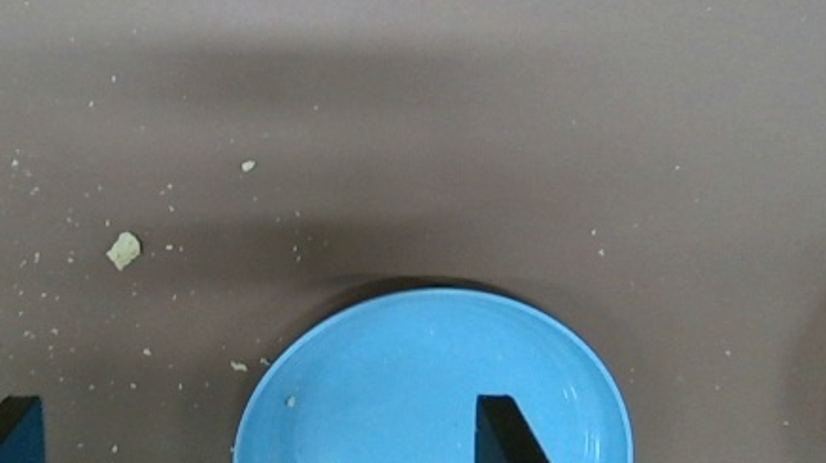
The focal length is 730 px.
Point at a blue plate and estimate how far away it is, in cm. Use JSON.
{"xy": [354, 443], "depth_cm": 37.9}
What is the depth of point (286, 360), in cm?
34.6
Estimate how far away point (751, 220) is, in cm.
35.8
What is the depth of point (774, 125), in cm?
34.8
